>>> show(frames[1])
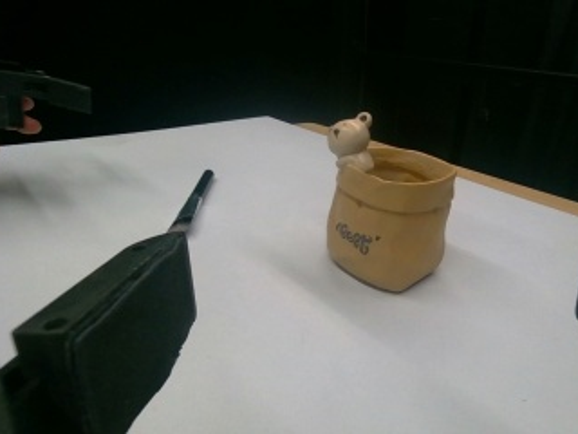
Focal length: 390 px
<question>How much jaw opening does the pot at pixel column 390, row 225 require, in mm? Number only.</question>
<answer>78</answer>
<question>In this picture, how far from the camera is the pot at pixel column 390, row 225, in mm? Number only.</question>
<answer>239</answer>
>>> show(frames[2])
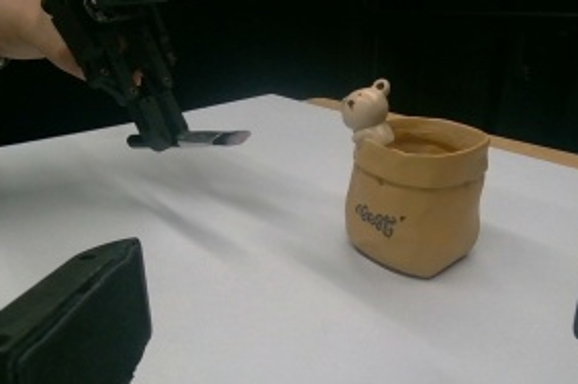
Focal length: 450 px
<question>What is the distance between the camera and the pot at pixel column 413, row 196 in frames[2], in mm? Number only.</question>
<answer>241</answer>
